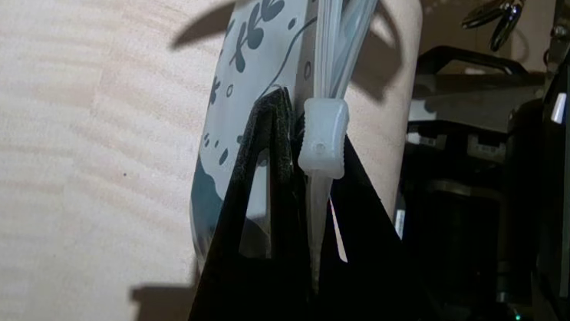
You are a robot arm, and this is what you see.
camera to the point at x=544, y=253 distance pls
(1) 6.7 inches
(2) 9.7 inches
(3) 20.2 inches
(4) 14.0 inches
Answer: (4)
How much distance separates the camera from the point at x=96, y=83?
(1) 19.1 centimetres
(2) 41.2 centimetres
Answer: (1)
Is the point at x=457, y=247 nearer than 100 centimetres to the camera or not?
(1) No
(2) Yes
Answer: (2)
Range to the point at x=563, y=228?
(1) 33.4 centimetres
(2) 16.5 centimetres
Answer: (1)
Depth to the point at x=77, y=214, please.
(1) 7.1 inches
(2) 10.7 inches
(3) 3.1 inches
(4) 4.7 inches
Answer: (1)
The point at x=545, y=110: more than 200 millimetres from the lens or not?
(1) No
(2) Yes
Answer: (2)
